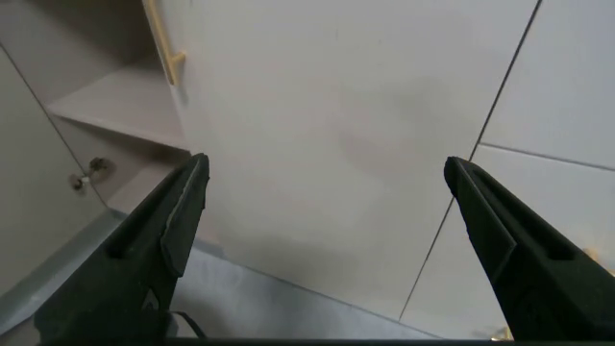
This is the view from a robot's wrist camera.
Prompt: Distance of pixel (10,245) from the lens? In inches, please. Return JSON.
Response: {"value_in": 25.1}

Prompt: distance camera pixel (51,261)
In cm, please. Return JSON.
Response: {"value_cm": 78.7}

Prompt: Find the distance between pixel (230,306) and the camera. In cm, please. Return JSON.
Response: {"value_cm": 74.8}

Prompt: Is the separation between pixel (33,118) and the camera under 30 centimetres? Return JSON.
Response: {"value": false}

